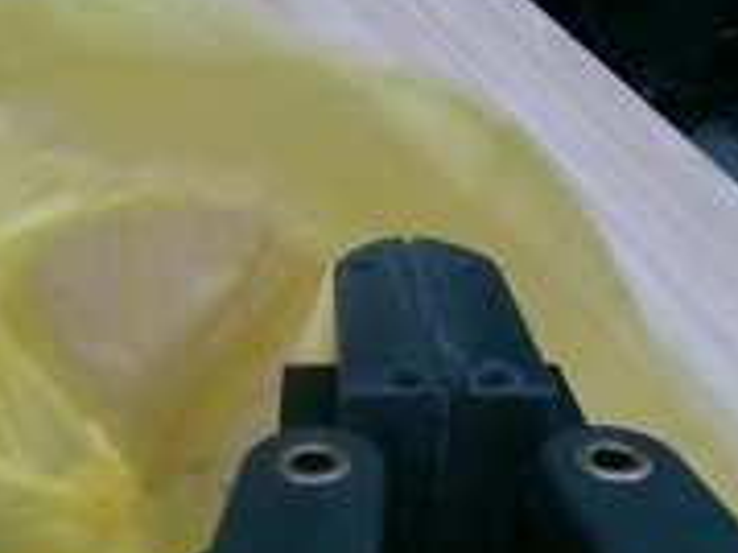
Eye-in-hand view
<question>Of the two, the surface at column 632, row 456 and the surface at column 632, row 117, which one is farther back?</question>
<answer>the surface at column 632, row 117</answer>
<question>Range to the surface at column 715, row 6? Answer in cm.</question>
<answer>155.9 cm</answer>
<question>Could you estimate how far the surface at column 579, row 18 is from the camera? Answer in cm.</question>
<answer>164.3 cm</answer>
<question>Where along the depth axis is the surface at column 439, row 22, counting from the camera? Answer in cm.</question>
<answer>55.3 cm</answer>
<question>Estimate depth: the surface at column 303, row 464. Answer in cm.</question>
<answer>7.2 cm</answer>
